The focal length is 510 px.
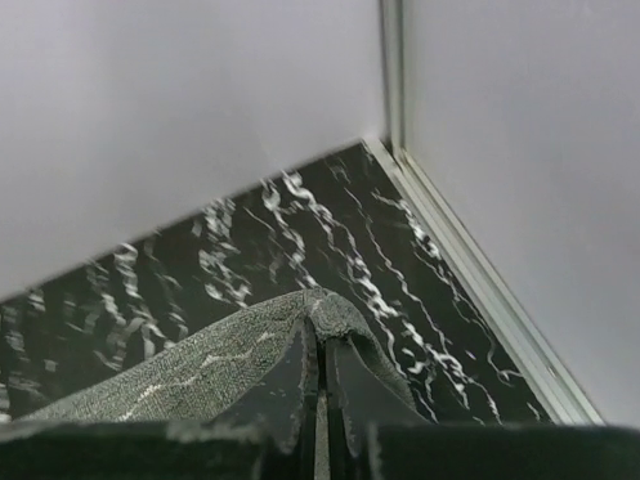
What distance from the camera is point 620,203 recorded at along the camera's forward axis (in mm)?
373

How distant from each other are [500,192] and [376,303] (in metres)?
0.191

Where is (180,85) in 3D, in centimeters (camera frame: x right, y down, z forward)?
(-15.3, -17.0, 56.7)

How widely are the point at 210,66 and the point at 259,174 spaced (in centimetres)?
19.1

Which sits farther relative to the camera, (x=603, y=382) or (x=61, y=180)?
(x=61, y=180)

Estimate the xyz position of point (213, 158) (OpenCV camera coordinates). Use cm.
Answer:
(-13.9, -10.5, 66.6)

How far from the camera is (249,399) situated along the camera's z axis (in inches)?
3.47

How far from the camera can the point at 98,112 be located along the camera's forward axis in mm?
552

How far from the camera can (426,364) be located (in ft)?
1.830

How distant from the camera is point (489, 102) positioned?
487 mm

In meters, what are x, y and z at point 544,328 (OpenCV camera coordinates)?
(0.253, 0.100, 0.558)

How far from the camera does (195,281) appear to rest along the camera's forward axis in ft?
2.179

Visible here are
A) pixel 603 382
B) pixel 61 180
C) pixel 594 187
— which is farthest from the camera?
pixel 61 180

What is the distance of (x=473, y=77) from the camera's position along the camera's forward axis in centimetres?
49.8

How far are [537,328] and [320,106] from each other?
1.266 feet

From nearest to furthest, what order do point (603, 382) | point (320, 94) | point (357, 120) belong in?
point (603, 382) < point (320, 94) < point (357, 120)

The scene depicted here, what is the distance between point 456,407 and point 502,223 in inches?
8.18

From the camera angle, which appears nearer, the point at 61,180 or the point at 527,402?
the point at 527,402

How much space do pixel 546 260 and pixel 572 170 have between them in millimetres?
122

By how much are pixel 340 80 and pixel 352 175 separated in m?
0.130

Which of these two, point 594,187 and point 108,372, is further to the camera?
point 108,372

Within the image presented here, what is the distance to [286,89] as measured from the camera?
630 mm

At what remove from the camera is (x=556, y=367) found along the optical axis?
531 millimetres
